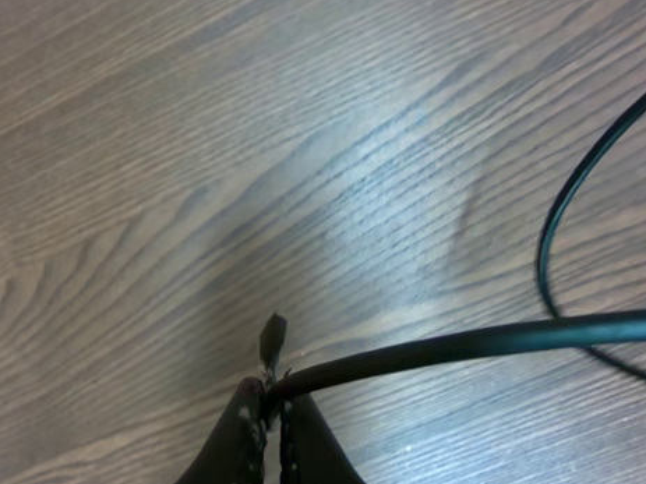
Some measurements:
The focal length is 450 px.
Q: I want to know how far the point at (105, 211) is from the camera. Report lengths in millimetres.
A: 285 mm.
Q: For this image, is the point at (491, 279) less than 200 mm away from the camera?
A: No.
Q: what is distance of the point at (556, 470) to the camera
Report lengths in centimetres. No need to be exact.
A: 29 cm.
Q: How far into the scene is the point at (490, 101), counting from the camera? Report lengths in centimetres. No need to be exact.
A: 28 cm.
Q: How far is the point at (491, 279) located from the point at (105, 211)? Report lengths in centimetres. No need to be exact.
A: 25 cm.
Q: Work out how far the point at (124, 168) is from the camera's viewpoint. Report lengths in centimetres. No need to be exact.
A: 28 cm.
